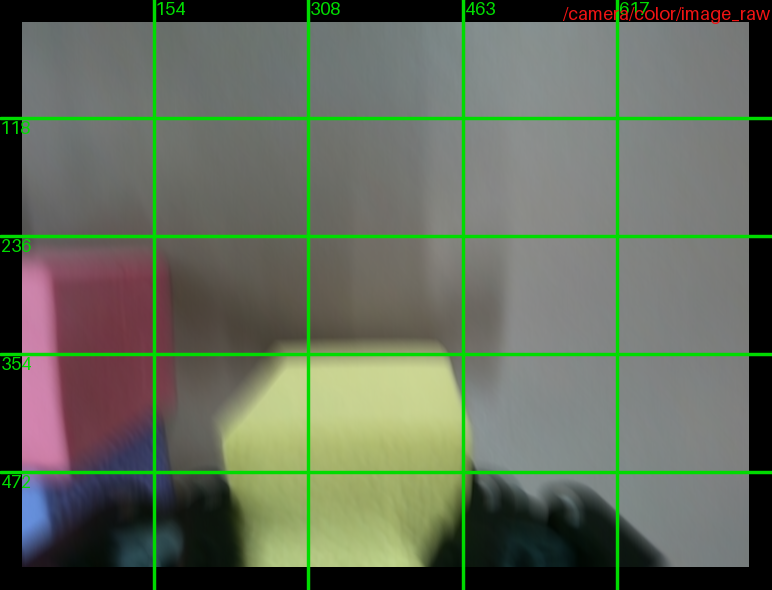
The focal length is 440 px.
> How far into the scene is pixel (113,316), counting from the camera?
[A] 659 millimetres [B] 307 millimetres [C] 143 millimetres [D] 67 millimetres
[C] 143 millimetres
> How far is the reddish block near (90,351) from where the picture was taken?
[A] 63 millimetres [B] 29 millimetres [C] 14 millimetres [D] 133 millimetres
[D] 133 millimetres
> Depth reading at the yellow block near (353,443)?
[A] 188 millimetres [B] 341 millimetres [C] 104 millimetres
[C] 104 millimetres
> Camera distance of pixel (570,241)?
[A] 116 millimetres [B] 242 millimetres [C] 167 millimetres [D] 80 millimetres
[C] 167 millimetres
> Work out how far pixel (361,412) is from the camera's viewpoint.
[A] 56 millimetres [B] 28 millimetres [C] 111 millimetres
[C] 111 millimetres
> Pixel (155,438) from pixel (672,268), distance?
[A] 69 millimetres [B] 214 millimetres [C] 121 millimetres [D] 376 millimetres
[B] 214 millimetres
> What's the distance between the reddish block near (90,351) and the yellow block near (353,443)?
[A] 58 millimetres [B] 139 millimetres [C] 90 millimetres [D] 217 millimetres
[C] 90 millimetres
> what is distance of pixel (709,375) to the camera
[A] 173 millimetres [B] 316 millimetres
[A] 173 millimetres
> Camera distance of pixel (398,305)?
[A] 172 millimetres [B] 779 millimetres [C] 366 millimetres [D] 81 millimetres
[A] 172 millimetres
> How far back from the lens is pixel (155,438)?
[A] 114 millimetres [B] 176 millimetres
[B] 176 millimetres
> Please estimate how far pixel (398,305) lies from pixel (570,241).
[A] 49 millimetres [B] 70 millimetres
[B] 70 millimetres
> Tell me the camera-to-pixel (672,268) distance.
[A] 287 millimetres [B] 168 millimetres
[B] 168 millimetres
